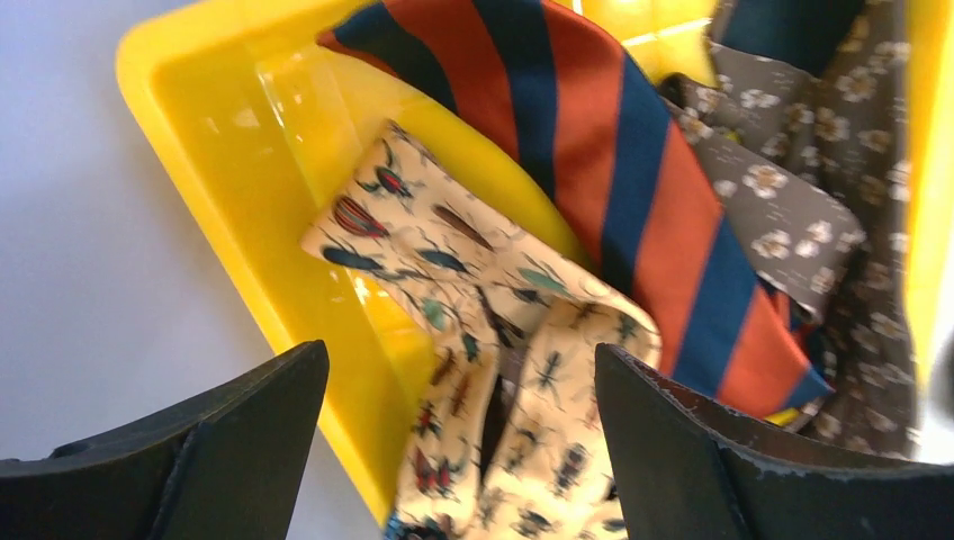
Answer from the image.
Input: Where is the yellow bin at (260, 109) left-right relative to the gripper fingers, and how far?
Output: Left 8.6 centimeters.
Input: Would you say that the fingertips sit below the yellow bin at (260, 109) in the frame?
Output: Yes.
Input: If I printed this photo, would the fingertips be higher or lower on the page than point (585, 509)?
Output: Higher.
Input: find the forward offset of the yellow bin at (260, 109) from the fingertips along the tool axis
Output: 10.4 centimeters.
